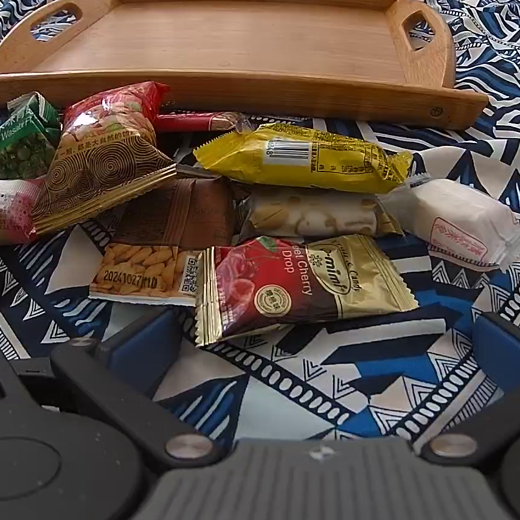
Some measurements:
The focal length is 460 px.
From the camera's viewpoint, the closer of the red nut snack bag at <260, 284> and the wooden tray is the red nut snack bag.
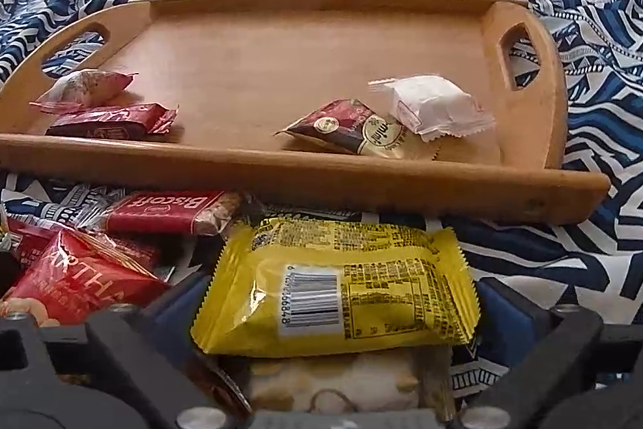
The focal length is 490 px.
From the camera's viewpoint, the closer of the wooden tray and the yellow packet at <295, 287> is the yellow packet.
